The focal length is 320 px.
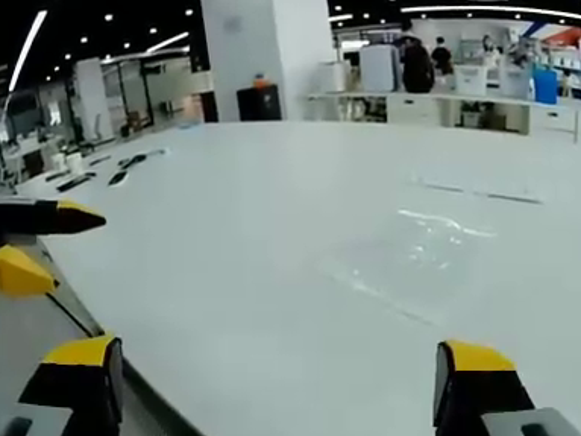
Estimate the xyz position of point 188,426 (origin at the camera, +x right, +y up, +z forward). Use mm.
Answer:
(-84, -183, 225)

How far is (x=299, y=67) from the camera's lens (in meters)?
2.956

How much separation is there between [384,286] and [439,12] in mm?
7143

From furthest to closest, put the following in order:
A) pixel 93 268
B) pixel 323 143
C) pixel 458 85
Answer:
pixel 458 85
pixel 323 143
pixel 93 268

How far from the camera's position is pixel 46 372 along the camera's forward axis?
6.6 cm

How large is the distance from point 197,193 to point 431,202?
0.505 meters

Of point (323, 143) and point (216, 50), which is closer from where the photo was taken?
point (323, 143)

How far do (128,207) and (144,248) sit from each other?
24.7 cm

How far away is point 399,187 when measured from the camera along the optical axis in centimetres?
61.6

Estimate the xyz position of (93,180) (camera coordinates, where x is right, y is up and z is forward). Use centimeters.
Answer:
(-70.6, 12.4, 98.8)

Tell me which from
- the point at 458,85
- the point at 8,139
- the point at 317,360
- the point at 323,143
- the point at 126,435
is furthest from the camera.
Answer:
the point at 8,139

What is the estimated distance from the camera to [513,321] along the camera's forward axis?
0.870 ft

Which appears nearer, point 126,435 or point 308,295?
point 126,435

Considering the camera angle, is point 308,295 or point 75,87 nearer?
point 308,295

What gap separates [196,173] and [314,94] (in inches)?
90.18

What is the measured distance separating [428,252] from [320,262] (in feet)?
0.485

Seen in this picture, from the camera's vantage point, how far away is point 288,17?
2.710 meters

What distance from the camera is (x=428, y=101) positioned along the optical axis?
7.423 feet

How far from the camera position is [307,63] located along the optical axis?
3.031 metres

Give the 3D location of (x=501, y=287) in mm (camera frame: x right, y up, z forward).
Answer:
(249, -88, 315)

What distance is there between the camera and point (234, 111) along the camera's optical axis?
3.330 m

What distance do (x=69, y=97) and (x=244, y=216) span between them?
7.104 m

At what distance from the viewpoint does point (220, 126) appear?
1.633 metres
